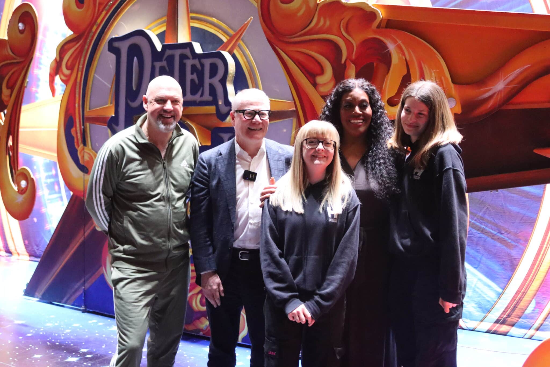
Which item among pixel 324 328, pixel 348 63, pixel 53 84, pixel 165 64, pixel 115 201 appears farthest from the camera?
pixel 53 84

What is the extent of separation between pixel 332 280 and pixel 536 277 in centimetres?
165

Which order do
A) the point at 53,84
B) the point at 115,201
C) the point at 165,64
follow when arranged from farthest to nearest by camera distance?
1. the point at 53,84
2. the point at 165,64
3. the point at 115,201

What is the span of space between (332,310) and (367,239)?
1.33ft

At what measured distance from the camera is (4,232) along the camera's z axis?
5344mm

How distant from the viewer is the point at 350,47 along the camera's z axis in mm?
3098

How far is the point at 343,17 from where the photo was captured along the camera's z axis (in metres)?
3.10

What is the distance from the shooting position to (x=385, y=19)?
2990 mm

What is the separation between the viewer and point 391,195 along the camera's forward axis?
2.29 m

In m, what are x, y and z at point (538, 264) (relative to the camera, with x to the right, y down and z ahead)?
(1.63, 0.50, 2.96)

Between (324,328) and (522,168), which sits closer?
(324,328)

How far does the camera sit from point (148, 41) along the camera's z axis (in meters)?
3.81

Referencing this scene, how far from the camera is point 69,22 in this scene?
428cm

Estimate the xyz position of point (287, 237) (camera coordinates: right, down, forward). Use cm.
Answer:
(5, 24, 213)

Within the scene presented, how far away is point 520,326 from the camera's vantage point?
9.91 ft

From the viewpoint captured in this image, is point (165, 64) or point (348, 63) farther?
point (165, 64)

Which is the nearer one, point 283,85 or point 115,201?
point 115,201

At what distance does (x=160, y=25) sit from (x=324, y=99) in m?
1.54

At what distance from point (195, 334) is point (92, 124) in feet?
6.60

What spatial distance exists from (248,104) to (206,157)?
1.22 feet

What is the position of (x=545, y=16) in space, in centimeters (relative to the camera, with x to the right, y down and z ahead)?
(156, -96, 276)

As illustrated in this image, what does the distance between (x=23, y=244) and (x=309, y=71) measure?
12.4 ft

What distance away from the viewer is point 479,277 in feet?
10.2
